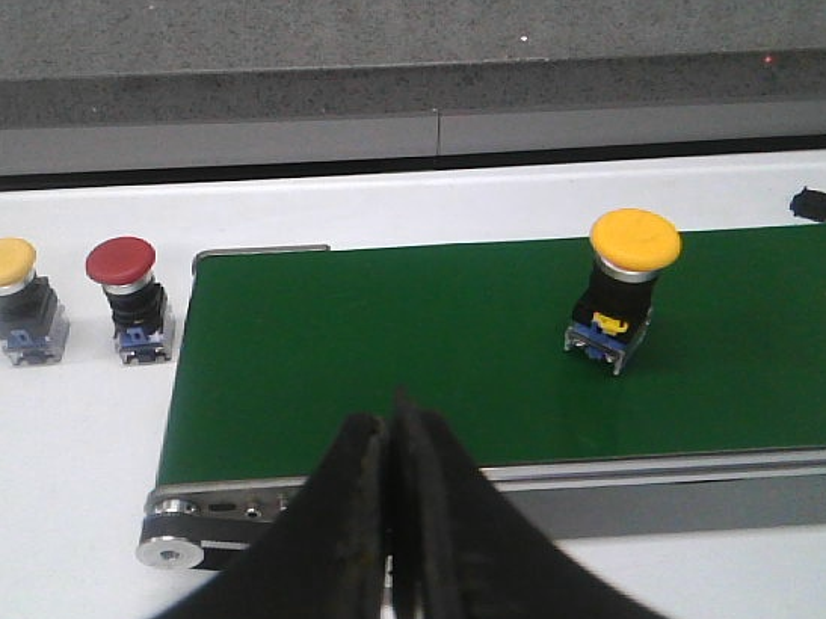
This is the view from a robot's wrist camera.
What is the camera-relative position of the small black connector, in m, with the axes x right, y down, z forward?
(0.315, -0.061, 0.548)
